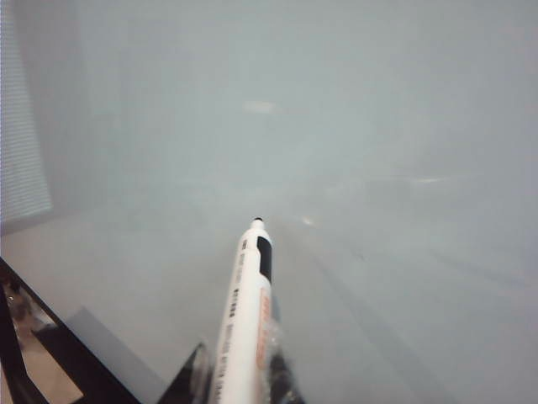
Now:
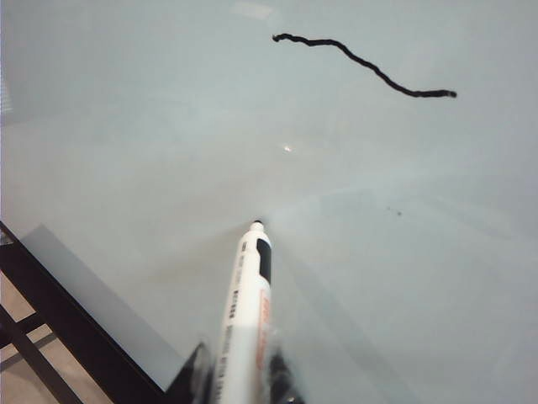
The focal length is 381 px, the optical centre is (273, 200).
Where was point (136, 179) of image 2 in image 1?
[166, 255]
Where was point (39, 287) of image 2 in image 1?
[81, 366]
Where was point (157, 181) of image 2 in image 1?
[183, 255]
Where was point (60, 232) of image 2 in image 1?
[102, 311]
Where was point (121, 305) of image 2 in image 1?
[155, 374]
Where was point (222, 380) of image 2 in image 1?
moved
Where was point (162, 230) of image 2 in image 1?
[189, 297]
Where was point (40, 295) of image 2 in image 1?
[83, 373]
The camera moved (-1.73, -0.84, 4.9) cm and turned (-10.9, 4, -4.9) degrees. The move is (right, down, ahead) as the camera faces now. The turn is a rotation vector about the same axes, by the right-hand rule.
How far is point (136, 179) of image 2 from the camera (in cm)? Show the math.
Match in image 1: (166, 255)
Lens distortion: small
Corrected for the turn = (166, 255) rotated by (10.9, -4, 4.9) degrees = (136, 172)
Disparity in y = 172 - 179 = -7 px, too small to triangulate
Depth ≈ 25.1 cm
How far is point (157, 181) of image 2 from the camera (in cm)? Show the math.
Match in image 1: (183, 255)
Lens distortion: small
Corrected for the turn = (183, 255) rotated by (10.9, -4, 4.9) degrees = (154, 173)
Disparity in y = 173 - 181 = -8 px, too small to triangulate
Depth ≈ 23.6 cm
